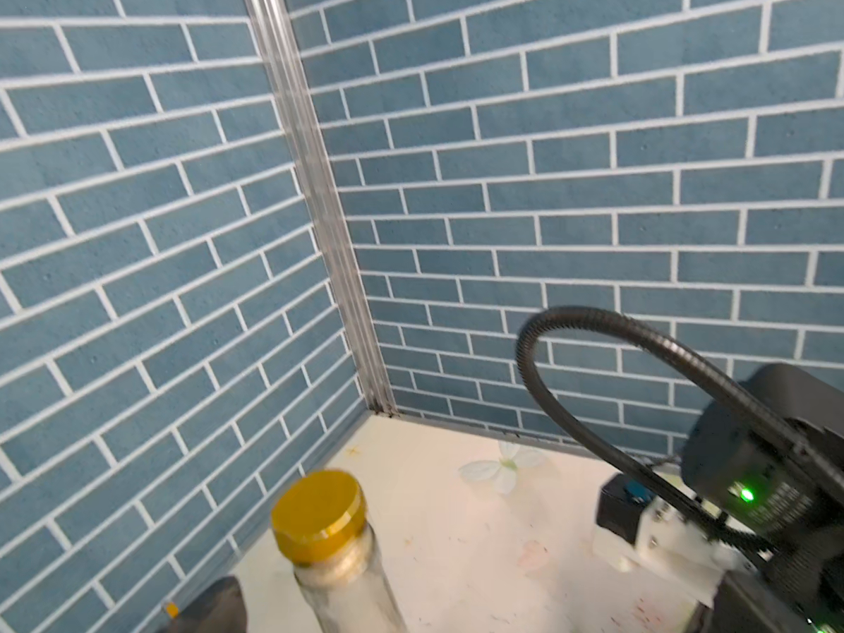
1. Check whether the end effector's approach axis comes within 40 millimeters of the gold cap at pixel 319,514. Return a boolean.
False
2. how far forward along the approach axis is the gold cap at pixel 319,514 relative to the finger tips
Counting only the direction the gripper points, the gold cap at pixel 319,514 is ahead of the jaw tips by 43 millimeters.
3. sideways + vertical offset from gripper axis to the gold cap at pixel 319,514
The in-plane displacement from the gripper axis to the gold cap at pixel 319,514 amounts to 50 millimeters left and 32 millimeters down.
